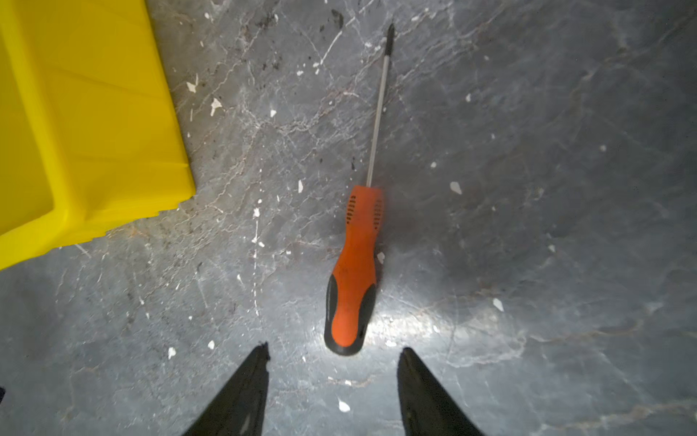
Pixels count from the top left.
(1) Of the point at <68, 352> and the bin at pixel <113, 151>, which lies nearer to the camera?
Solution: bin at pixel <113, 151>
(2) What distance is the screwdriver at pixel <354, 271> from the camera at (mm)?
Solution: 121
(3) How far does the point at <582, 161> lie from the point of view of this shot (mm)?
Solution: 100
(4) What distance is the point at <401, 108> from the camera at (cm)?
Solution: 12.2
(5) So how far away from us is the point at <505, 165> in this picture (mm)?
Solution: 110
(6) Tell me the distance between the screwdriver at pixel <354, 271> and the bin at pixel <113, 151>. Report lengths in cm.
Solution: 14.3
